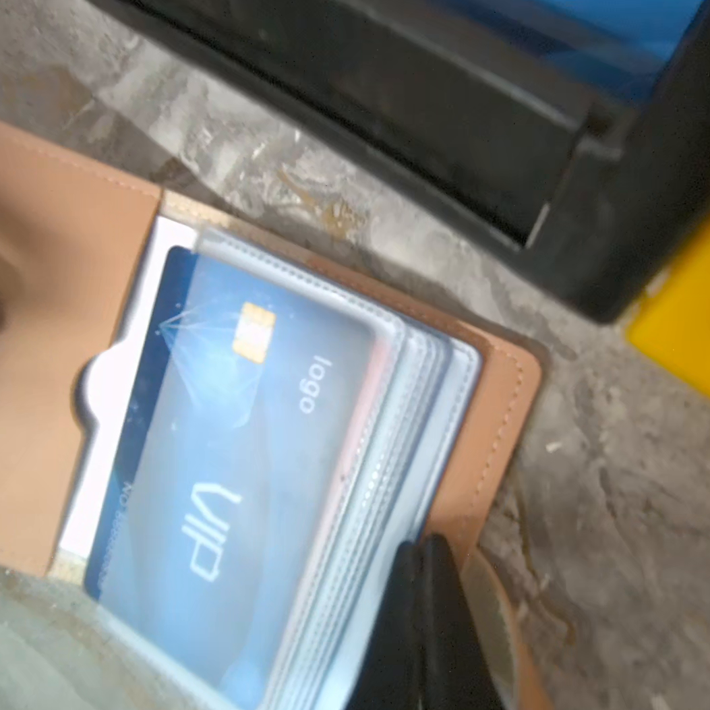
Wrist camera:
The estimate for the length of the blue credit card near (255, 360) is 86 millimetres.
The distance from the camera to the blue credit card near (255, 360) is 98 millimetres.
